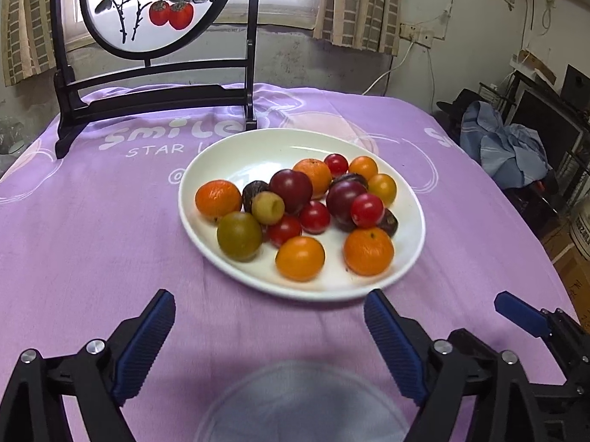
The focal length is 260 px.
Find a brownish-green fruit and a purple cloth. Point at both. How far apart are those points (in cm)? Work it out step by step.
Brownish-green fruit: at (240, 237), depth ≈ 20.4 cm
Purple cloth: at (74, 241), depth ≈ 22.6 cm
Gap in the image plane ≈ 18.7 cm
Depth gap = 22.6 - 20.4 = 2.2 cm
Total distance = √(gap in the image plane² + depth gap²) = √(18.7² + 2.2²) = 18.8 cm
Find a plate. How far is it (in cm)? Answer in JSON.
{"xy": [243, 158], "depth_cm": 32.2}
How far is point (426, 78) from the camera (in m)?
0.963
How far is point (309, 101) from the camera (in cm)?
48.2
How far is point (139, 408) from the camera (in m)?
0.135
